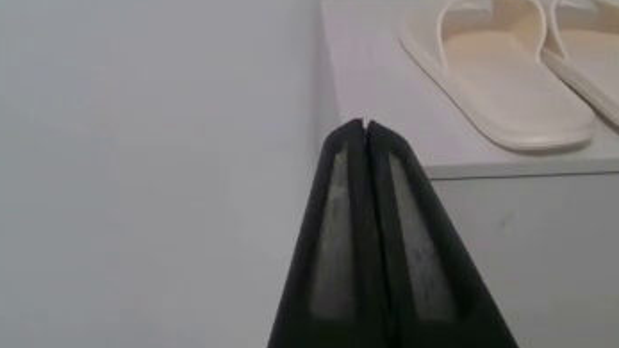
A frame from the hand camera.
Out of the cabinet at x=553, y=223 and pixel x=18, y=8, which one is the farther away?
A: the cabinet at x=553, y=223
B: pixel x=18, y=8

B

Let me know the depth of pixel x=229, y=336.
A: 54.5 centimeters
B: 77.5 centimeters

B

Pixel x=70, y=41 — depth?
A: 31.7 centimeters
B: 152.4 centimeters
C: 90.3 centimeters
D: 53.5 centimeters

D

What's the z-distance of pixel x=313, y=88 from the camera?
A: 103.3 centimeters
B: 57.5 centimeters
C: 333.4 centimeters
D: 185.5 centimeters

B

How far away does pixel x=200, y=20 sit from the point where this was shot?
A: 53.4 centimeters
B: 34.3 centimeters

A

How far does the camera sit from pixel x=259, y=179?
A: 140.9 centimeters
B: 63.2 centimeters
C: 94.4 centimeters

B

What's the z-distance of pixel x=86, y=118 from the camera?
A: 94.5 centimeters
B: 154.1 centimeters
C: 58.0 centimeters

C

